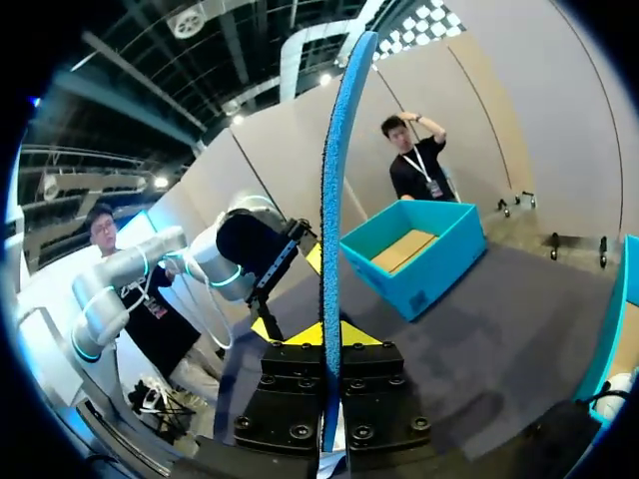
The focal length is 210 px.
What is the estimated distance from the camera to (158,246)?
482 mm

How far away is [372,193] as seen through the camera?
1.868 m

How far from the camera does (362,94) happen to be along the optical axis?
1.512 metres

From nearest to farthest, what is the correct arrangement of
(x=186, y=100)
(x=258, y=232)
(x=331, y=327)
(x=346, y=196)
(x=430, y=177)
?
(x=331, y=327) < (x=258, y=232) < (x=430, y=177) < (x=346, y=196) < (x=186, y=100)

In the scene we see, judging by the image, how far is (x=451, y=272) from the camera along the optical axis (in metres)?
0.445

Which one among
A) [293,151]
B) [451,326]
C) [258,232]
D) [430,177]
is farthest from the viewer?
[293,151]

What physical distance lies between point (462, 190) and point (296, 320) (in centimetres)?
194.6

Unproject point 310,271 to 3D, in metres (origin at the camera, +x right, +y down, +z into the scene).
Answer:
(-0.205, 0.228, 1.796)

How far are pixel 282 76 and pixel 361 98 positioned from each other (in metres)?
4.196

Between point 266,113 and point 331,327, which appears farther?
point 266,113

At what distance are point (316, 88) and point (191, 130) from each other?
16.108ft

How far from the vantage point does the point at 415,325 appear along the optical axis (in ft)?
1.386

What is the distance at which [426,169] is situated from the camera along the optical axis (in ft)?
4.663

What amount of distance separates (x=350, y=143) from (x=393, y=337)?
1.694 meters

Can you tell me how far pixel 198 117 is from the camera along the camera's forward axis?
4.014m

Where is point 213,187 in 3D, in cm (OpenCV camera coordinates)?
(-103.8, -50.2, 154.9)

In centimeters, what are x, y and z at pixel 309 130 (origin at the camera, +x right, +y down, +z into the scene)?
(-21.7, -100.7, 163.5)

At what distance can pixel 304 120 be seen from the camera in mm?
1606

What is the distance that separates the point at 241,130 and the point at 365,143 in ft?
3.515

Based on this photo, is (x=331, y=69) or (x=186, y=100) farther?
(x=331, y=69)

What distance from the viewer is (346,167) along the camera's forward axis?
1792 mm

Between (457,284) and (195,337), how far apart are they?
1402 mm

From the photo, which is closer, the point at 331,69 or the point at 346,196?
the point at 346,196
